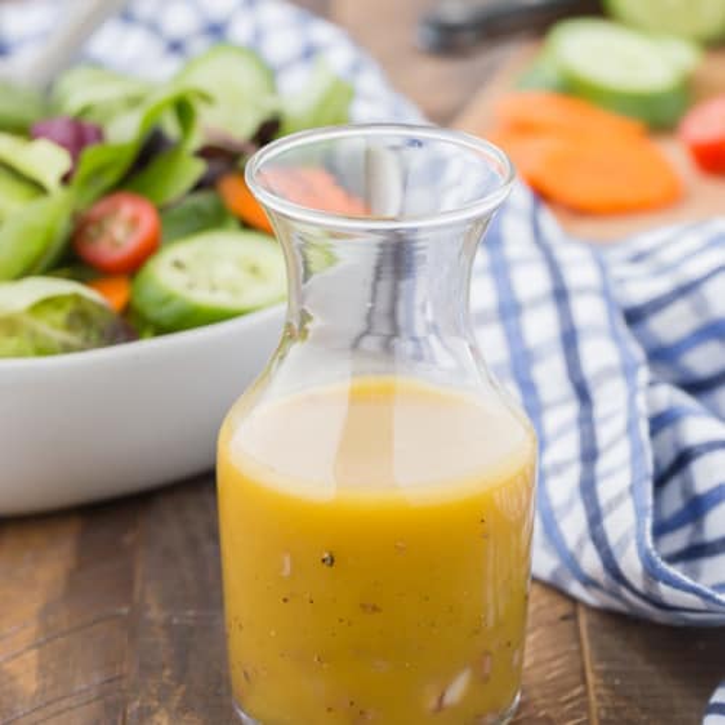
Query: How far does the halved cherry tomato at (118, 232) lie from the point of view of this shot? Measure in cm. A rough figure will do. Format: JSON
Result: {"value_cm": 60}
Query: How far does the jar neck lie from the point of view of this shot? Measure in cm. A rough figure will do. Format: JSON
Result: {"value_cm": 47}
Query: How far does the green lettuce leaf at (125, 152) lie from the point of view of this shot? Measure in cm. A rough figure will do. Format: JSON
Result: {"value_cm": 60}
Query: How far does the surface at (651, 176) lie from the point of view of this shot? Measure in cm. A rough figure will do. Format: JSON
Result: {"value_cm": 78}
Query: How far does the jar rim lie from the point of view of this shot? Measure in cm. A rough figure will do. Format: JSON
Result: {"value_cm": 49}
